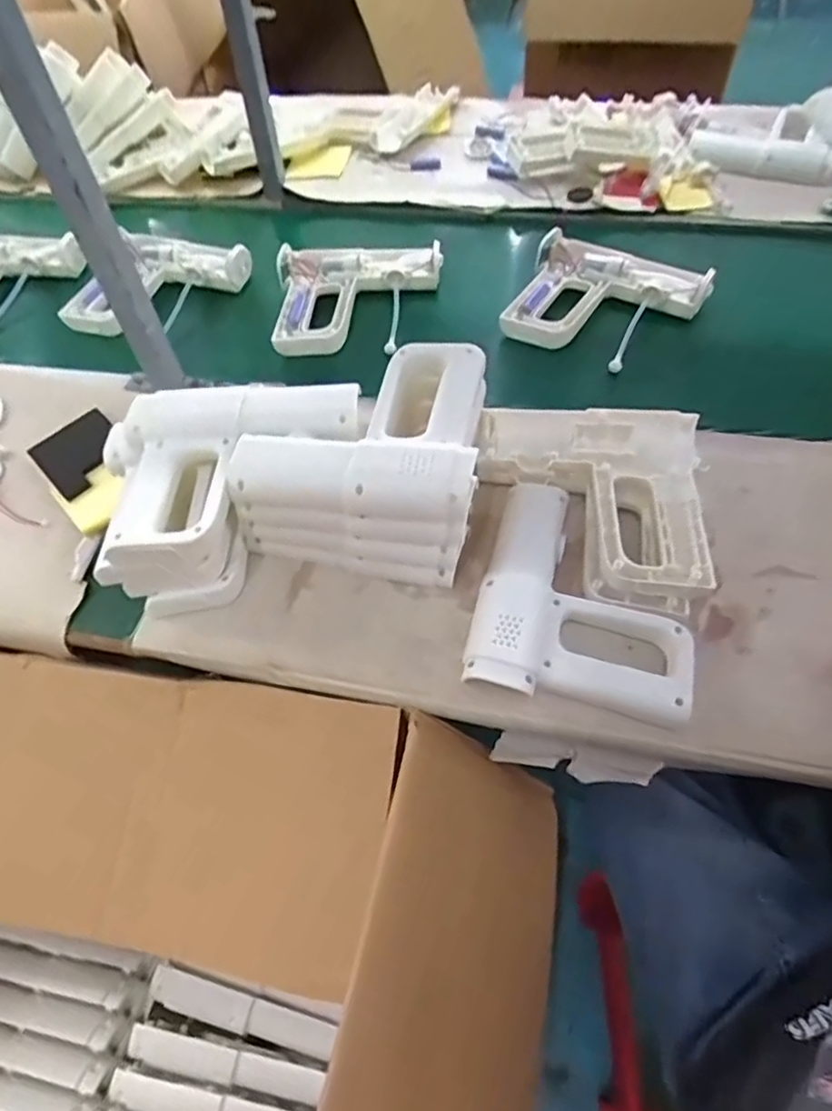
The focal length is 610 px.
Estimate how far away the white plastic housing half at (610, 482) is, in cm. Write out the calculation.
Opposite edges: (478, 475), (695, 475)
Physical span ≈ 20.0 cm
Span in pixels = 695 − 478 = 217 px
Distance = focal length × physical span / span in pixels = 610 × 20.0 / 217 = 56.2 cm
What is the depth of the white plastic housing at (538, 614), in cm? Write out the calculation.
Opposite edges: (477, 597), (694, 647)
Physical span ≈ 19.8 cm
Span in pixels = √((694 − 477)² + (647 − 597)²) = 223 px
Distance = focal length × physical span / span in pixels = 610 × 19.8 / 223 = 54.2 cm
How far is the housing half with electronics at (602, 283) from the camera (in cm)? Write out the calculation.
Opposite edges: (537, 249), (710, 296)
Physical span ≈ 22.2 cm
Span in pixels = √((710 − 537)² + (296 − 249)²) = 179 px
Distance = focal length × physical span / span in pixels = 610 × 22.2 / 179 = 75.7 cm
